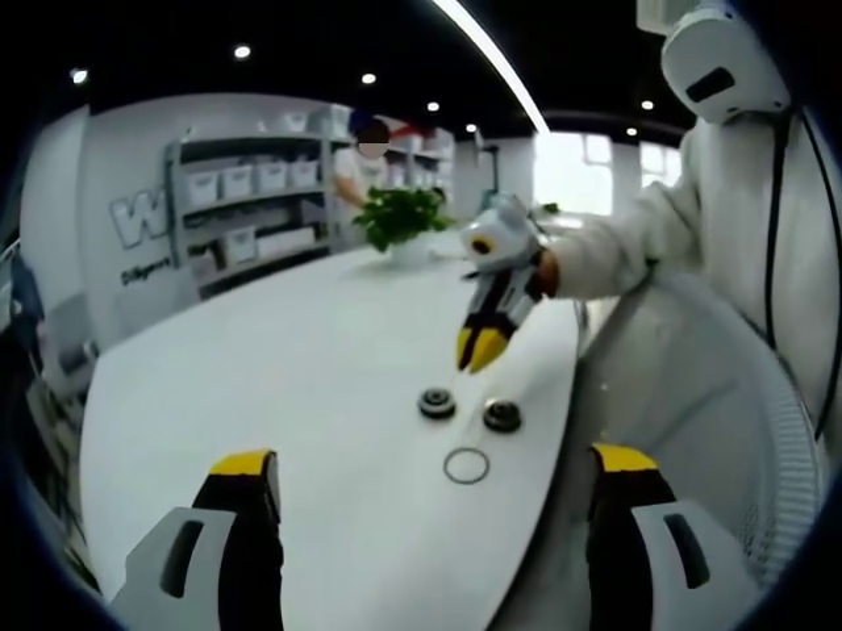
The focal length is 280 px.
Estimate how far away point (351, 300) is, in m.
0.707
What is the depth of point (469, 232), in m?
0.295
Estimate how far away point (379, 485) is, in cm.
22.7
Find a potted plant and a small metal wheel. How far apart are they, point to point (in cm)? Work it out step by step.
Potted plant: at (399, 216), depth ≈ 89.2 cm
Small metal wheel: at (437, 404), depth ≈ 30.9 cm
Offset in the image plane ≈ 46.6 cm
Depth offset = 89.2 - 30.9 = 58.3 cm
Distance = √(offset in the image plane² + depth offset²) = √(46.6² + 58.3²) = 74.6 cm
